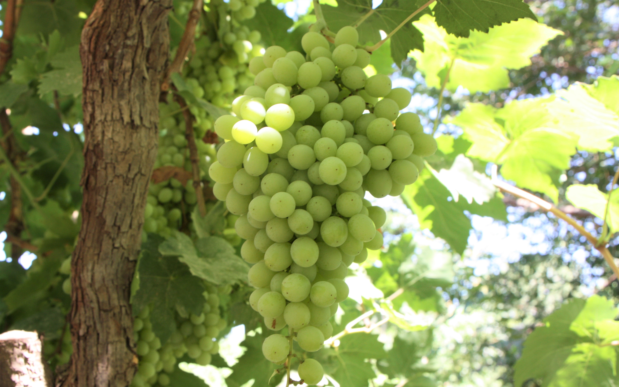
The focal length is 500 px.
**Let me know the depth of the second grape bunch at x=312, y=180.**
About 306 millimeters.

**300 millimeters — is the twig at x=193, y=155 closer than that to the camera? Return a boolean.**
false

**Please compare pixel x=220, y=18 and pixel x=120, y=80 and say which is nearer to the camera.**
Pixel x=120, y=80, by the look of it.

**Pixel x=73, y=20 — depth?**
Pixel x=73, y=20 sits about 620 millimeters away.

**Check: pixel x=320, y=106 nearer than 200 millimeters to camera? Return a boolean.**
false

